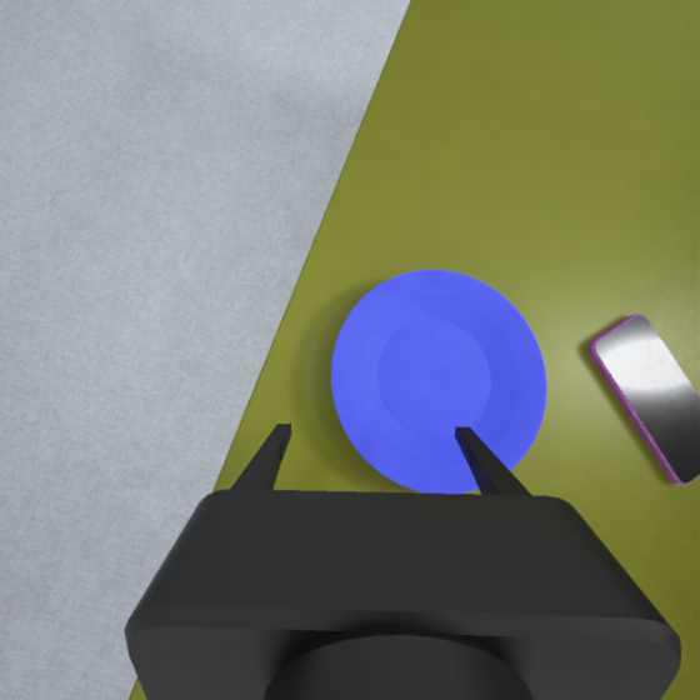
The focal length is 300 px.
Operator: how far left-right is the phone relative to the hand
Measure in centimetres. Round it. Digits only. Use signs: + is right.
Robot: 26
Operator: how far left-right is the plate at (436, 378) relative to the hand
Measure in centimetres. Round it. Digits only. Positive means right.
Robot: 6
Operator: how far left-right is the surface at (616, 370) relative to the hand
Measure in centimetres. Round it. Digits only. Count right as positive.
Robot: 22
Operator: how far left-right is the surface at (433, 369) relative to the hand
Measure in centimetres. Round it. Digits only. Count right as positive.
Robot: 5
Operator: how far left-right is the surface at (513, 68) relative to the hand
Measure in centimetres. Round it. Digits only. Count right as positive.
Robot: 16
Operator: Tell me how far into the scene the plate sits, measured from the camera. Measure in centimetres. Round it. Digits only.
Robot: 25
